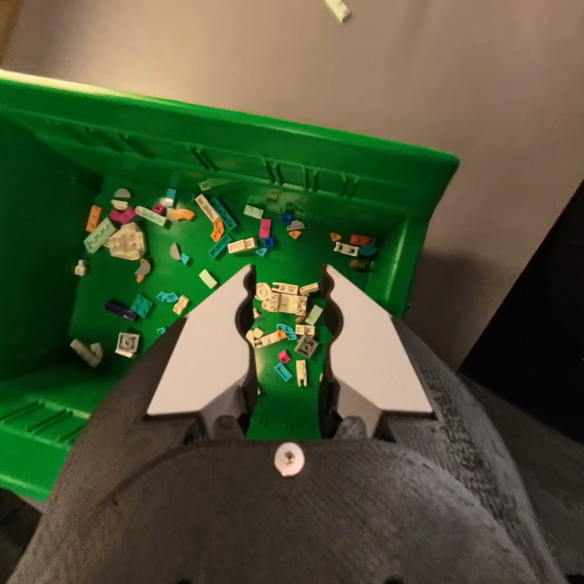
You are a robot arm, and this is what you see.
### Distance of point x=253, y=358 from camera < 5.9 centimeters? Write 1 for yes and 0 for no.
0

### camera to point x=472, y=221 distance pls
20.2 centimeters.

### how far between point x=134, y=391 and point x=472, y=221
25.0 centimeters.

